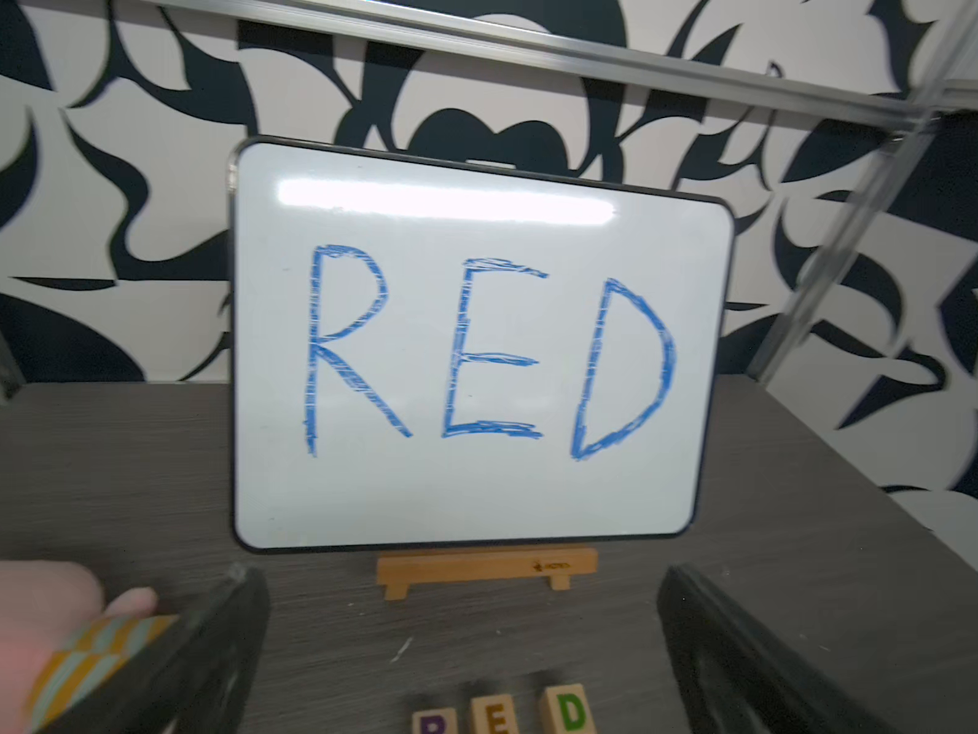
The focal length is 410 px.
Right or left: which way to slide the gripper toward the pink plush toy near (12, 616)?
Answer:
left
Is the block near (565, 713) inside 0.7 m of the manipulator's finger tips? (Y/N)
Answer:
Y.
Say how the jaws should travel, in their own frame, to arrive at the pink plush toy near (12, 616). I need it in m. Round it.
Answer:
0.27 left / 0.16 down / 0.09 forward
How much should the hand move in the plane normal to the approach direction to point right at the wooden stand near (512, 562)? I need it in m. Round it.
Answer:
0.05 right / 0.23 down
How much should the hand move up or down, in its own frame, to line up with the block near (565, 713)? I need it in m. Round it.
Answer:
0.27 down
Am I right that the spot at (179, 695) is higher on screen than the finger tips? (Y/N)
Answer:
N.
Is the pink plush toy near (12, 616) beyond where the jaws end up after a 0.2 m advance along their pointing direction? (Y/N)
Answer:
N.
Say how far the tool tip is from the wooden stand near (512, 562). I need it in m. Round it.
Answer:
0.30
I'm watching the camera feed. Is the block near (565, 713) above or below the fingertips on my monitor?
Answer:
Below.
